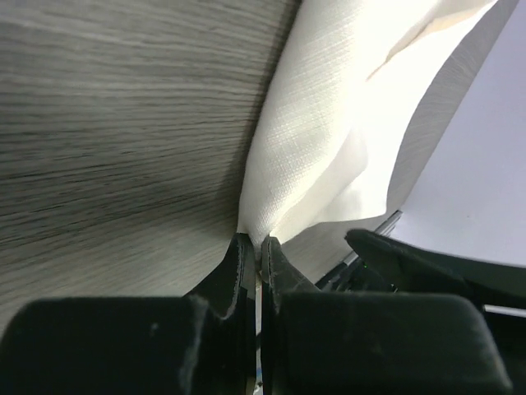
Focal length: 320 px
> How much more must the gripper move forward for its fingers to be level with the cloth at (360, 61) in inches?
1.8
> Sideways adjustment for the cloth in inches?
1.7 right
